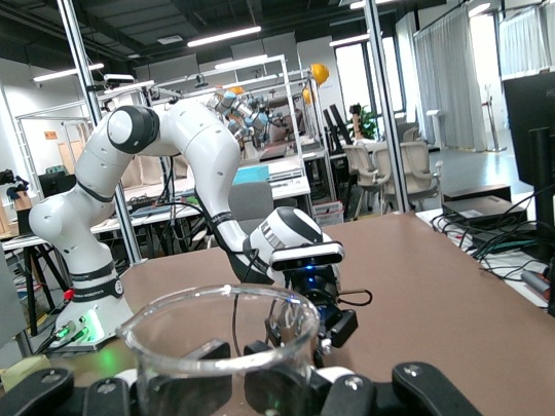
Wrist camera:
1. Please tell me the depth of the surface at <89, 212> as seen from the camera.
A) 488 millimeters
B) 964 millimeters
B
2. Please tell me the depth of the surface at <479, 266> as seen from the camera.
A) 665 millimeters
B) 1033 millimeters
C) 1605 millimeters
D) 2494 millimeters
B
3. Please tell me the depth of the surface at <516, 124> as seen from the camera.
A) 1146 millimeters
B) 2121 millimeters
A
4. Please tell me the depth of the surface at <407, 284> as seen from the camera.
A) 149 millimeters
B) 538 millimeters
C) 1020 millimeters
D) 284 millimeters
C
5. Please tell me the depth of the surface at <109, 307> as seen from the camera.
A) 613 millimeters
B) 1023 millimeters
B
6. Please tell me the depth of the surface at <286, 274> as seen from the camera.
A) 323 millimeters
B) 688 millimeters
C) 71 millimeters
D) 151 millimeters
B
